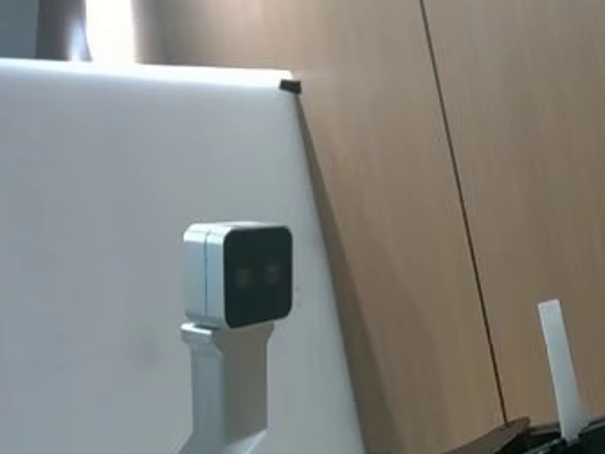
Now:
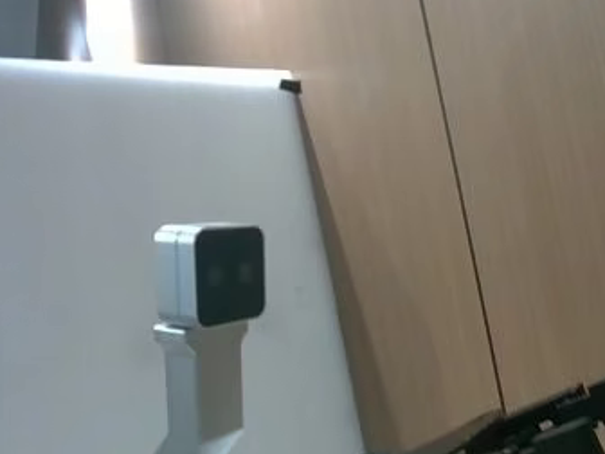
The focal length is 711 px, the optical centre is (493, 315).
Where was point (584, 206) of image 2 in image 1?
[584, 206]
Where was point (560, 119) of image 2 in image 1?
[560, 120]
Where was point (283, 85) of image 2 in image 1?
[283, 85]
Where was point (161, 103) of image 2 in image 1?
[161, 104]
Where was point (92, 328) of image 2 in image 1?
[93, 329]
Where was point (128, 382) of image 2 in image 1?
[129, 383]
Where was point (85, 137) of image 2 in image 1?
[85, 138]
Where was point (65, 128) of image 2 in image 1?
[66, 129]
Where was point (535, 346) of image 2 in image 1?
[535, 347]
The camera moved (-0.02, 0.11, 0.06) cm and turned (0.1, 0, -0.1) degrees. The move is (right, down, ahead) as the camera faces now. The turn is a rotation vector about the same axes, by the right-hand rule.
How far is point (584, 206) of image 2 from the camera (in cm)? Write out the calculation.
Match in image 1: (584, 206)
Lens distortion: small
Without the rotation = (584, 206) rotated by (-0.1, 0, 0.1) degrees = (584, 207)
Shift in y = 207 - 206 = 1 px, too small to triangulate
Depth by eye: about 57.2 cm
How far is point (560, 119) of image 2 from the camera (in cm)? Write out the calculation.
Match in image 1: (560, 120)
Lens distortion: small
Without the rotation = (560, 120) rotated by (-0.1, 0, 0.1) degrees = (560, 121)
Shift in y = 121 - 119 = 2 px, too small to triangulate
Depth by eye: about 57.5 cm
